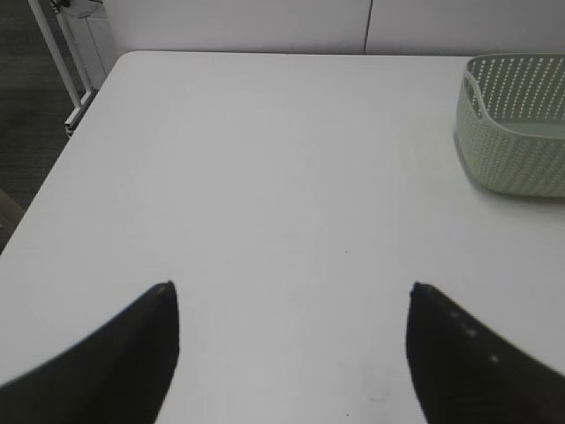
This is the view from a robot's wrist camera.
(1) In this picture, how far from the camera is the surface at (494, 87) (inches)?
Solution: 21.0 inches
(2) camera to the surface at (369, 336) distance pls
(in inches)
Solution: 14.6 inches
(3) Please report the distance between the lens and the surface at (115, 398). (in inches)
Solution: 3.2 inches
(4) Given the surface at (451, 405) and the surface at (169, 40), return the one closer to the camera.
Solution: the surface at (451, 405)
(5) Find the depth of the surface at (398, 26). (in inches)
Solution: 26.2 inches
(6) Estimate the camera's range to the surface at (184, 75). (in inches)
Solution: 25.7 inches
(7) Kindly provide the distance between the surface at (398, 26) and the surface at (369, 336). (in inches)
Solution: 19.4 inches
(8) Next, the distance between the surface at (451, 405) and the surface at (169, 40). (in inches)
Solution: 27.9 inches
